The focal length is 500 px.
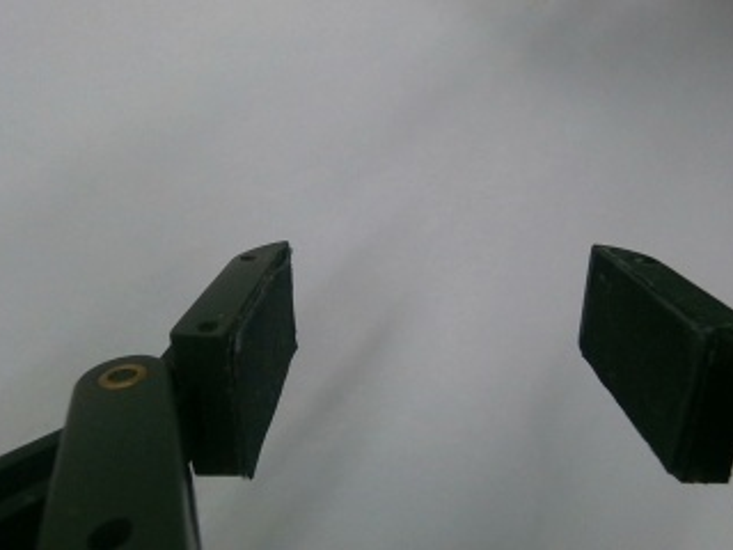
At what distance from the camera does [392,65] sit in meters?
0.222

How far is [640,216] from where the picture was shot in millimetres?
208

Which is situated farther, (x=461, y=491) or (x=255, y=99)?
(x=255, y=99)

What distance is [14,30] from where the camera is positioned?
200 millimetres

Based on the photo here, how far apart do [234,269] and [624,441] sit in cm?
14.8

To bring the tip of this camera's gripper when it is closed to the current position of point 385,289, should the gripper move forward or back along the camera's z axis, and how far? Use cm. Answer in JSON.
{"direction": "forward", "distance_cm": 6.7}

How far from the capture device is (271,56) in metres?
0.213

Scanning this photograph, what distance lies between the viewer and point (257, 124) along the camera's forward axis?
198 mm

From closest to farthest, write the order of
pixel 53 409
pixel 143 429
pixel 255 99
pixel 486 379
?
pixel 143 429, pixel 53 409, pixel 486 379, pixel 255 99

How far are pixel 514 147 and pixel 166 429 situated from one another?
19.0 cm

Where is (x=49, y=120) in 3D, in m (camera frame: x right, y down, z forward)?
(-0.115, -0.056, 0.185)

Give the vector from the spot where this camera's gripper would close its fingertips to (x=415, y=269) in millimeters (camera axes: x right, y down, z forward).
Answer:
(3, -4, 72)

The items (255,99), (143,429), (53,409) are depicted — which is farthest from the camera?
(255,99)

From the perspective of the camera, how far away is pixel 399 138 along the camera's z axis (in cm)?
20.6

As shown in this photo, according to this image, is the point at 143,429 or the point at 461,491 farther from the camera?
the point at 461,491

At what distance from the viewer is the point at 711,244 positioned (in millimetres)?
208

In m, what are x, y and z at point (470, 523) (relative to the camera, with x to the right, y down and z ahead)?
(0.032, 0.076, 0.150)

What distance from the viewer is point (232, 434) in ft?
0.248

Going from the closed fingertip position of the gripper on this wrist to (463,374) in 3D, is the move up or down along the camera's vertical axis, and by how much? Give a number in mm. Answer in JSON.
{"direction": "down", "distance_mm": 32}

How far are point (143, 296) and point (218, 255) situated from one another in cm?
2.7

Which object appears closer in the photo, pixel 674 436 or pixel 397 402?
pixel 674 436

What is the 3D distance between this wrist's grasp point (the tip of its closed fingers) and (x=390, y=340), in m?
0.063

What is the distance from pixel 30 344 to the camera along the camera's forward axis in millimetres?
153

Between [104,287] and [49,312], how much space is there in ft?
0.055

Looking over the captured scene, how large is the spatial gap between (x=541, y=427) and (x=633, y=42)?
0.211 metres

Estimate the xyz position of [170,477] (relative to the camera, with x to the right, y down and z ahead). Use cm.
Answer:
(-2.1, 2.2, 5.5)

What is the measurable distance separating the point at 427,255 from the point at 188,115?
107mm
